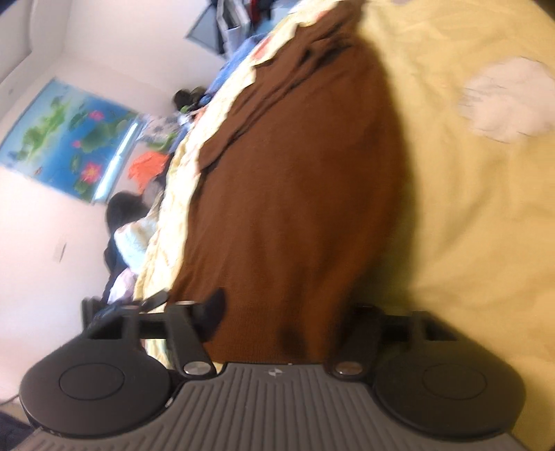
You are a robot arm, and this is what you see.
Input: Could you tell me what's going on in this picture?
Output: A black two-sided gripper reaches toward a piece of brown fabric spread over a yellow patterned cloth, with a tilted view of a room with white walls behind.
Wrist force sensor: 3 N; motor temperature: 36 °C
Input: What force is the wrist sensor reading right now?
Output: 3 N
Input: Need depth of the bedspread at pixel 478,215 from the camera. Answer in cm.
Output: About 9.4 centimeters.
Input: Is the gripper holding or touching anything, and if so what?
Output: Brown fabric, seemingly between its fingers
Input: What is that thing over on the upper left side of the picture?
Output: A blue panel with a floral picture
